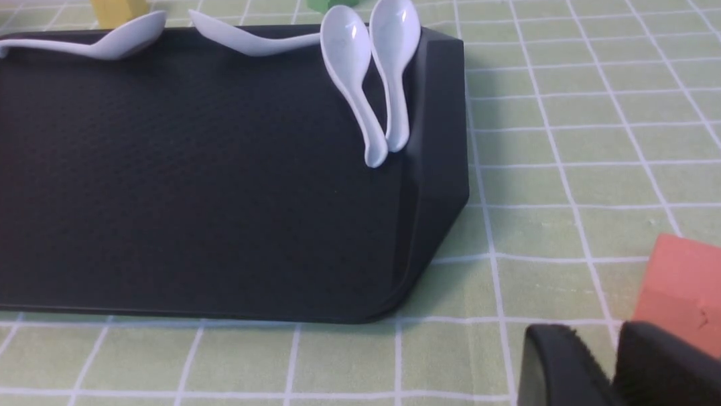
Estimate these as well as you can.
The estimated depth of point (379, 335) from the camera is 11.5 inches.
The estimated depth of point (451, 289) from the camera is 12.2 inches.
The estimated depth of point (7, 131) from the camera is 17.8 inches.
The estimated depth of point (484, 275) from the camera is 12.4 inches.
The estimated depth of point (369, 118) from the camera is 16.2 inches.
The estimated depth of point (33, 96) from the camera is 19.3 inches.
